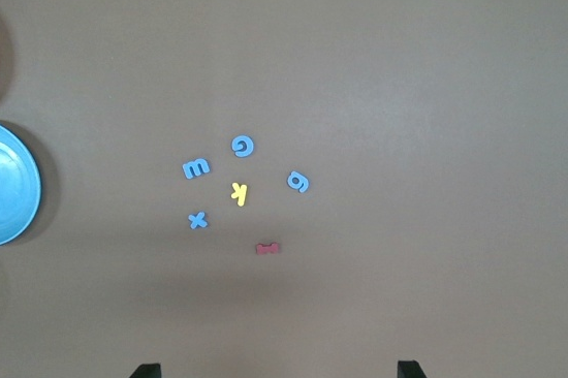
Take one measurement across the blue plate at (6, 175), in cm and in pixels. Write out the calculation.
Actual size ≈ 17.1 cm
Opposite edges: (7, 129), (7, 242)
Size in pixels = 242 - 129 = 113 px
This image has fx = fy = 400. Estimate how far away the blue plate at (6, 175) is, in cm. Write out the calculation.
Distance = focal length * actual size / size in pixels = 400 * 17.1 / 113 = 60.5 cm
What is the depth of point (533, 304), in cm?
65.2
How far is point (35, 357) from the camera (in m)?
0.672
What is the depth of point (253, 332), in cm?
66.2
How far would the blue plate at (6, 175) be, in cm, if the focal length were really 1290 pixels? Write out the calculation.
Distance = focal length * actual size / size in pixels = 1290 * 17.1 / 113 = 195.2 cm
